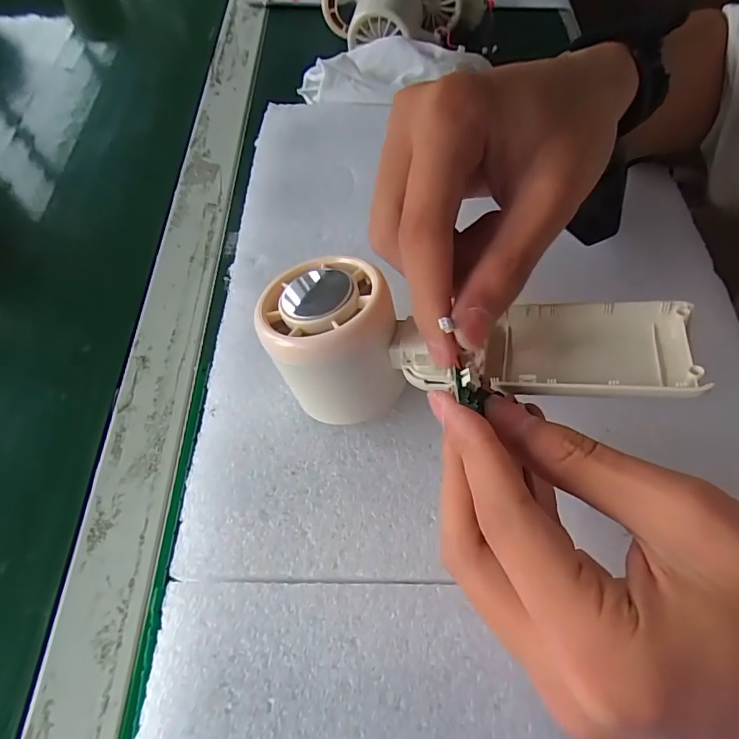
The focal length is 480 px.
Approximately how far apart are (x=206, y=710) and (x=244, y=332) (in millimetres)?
162

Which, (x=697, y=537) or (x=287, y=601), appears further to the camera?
(x=287, y=601)

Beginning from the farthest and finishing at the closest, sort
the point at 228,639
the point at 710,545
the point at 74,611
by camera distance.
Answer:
the point at 74,611
the point at 228,639
the point at 710,545

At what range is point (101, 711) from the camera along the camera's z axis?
19.9cm

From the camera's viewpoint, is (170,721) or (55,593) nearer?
(170,721)

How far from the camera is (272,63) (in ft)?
1.509

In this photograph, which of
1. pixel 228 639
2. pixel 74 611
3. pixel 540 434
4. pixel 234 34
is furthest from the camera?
pixel 234 34

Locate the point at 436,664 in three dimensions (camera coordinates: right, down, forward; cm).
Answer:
(2.5, 11.0, 17.8)

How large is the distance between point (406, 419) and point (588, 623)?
125mm

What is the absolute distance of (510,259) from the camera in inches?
6.41

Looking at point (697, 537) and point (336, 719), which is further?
point (336, 719)

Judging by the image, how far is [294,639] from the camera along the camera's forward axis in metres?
0.182

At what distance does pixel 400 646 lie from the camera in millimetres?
181

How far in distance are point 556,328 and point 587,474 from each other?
0.073 m

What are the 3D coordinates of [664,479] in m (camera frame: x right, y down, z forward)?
(0.082, 0.031, 0.133)

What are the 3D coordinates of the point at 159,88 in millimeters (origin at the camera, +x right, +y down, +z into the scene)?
(-190, -255, 439)

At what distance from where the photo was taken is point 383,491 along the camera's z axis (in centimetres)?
20.9

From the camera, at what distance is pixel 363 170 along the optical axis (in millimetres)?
320

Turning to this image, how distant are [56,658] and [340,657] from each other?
12.8cm

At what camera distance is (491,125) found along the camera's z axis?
160 millimetres

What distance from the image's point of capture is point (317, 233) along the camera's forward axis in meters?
0.288

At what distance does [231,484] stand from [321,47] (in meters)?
0.473
